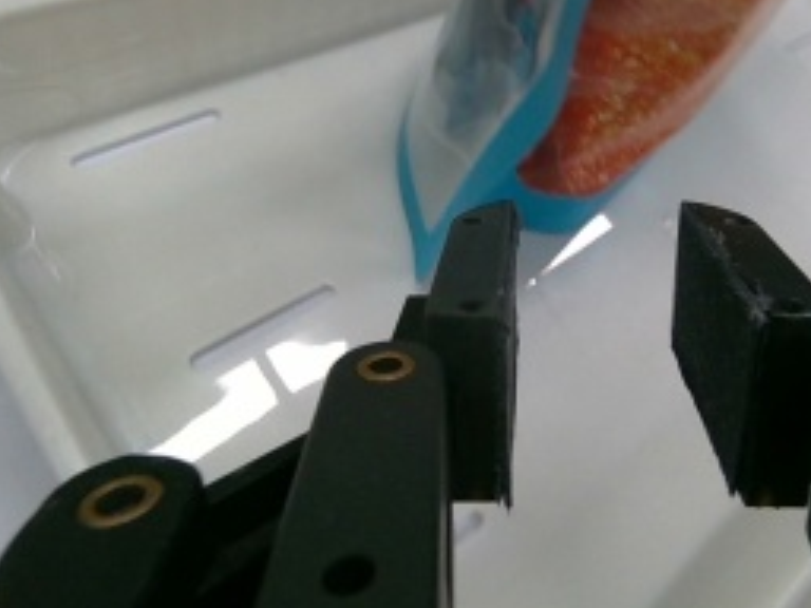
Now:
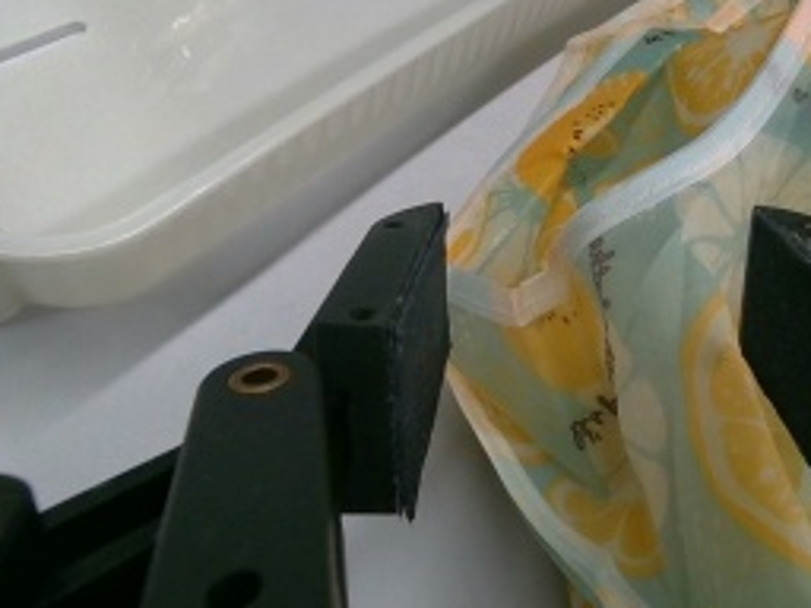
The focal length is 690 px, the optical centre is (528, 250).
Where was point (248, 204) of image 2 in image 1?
out of view
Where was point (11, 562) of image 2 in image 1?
on the gripper
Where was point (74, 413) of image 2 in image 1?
out of view
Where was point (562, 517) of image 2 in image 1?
out of view
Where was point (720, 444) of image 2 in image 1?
out of view
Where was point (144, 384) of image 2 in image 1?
out of view
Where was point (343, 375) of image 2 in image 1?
on the gripper
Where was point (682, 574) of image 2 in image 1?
out of view
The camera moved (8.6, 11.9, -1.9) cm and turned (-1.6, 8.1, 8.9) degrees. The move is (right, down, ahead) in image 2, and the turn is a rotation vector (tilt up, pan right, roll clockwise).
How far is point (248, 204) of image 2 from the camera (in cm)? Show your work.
In image 1: out of view, so can't triangulate
Estimated depth ≈ 15.5 cm
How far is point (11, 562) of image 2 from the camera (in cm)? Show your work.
In image 1: it moves with the camera, so can't triangulate
Estimated depth ≈ 5.2 cm
